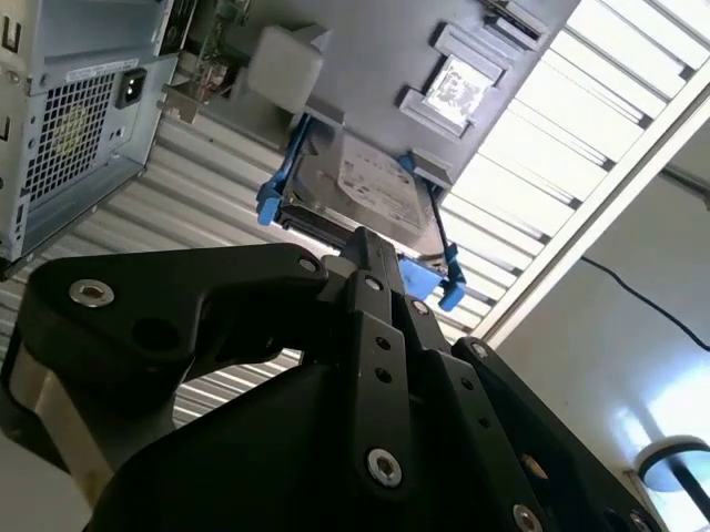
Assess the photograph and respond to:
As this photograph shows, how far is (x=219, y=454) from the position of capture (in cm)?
6.1

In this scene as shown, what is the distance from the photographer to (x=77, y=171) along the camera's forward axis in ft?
0.91

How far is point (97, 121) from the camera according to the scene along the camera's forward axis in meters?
0.27

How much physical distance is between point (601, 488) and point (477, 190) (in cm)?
31.6

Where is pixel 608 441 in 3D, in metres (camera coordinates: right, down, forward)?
(0.987, 0.686, 1.685)

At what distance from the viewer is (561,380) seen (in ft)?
4.87

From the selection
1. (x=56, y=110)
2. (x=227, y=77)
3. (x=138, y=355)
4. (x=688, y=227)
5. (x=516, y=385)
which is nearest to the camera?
(x=138, y=355)

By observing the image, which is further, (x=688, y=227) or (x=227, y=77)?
(x=688, y=227)

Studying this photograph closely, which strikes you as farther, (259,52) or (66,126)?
(66,126)

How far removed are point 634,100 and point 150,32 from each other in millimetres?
342

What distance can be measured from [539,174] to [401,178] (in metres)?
0.13

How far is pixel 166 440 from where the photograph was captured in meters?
0.06

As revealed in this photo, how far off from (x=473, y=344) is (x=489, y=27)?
0.27 metres

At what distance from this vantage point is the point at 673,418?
160.7 centimetres

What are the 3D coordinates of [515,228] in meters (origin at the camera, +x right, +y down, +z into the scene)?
(0.144, -0.033, 0.391)

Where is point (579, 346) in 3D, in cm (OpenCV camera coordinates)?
(72.7, 26.2, 140.5)

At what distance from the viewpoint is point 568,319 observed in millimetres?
1352

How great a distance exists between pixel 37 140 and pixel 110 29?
0.06 metres

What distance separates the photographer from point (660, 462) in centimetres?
178.9

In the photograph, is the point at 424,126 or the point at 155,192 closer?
the point at 424,126

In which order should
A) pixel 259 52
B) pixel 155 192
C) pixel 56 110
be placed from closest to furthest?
pixel 259 52 < pixel 56 110 < pixel 155 192

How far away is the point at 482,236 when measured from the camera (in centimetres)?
39.5

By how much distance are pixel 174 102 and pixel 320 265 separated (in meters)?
0.16
